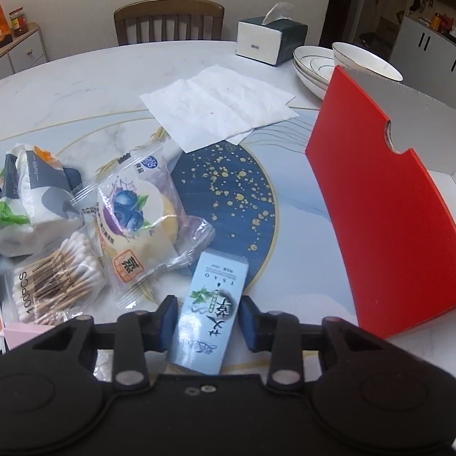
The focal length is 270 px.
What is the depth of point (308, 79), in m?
0.298
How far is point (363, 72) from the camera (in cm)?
17.6
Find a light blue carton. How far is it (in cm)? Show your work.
Position in the image: (210, 310)
Opposite edges: (183, 305), (235, 319)
Apparent span = sqrt((235 - 183)^2 + (319 - 305)^2) = 54 px
True span: about 2.7 cm
Distance = focal length * true span / apparent span = 270 * 2.7 / 54 = 13.5 cm
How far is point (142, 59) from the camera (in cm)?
39.1
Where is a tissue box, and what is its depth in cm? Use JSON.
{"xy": [269, 39], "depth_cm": 35.1}
